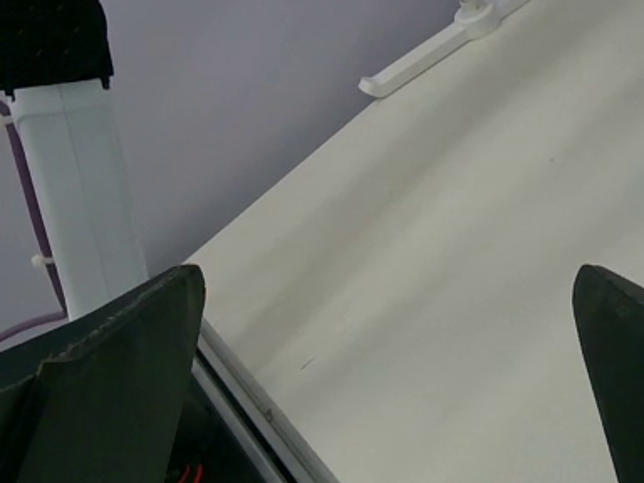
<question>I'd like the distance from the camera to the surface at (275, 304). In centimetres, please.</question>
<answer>approx. 67.2cm</answer>
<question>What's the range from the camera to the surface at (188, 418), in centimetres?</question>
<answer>approx. 55.5cm</answer>
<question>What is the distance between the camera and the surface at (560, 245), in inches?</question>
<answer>approx. 21.1in</answer>
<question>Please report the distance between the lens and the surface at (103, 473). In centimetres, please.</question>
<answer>approx. 10.6cm</answer>
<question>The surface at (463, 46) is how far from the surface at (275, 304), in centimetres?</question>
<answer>approx. 43.6cm</answer>
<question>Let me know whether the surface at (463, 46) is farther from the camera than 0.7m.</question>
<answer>yes</answer>
